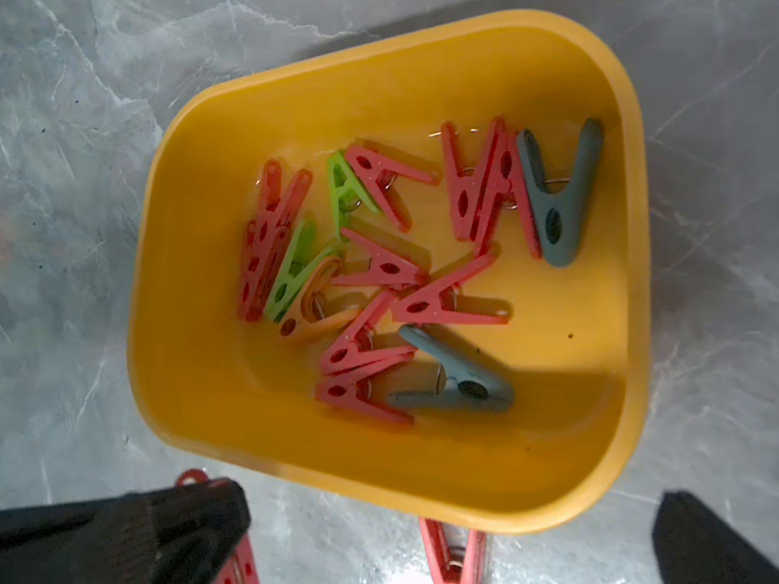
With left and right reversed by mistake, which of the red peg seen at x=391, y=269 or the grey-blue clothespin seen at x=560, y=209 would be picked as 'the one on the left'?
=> The grey-blue clothespin
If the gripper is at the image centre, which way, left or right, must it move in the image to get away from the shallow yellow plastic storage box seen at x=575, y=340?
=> Left
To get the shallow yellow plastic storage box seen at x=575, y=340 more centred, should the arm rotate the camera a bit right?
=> Yes
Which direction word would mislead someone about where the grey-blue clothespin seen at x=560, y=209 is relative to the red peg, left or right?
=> Left
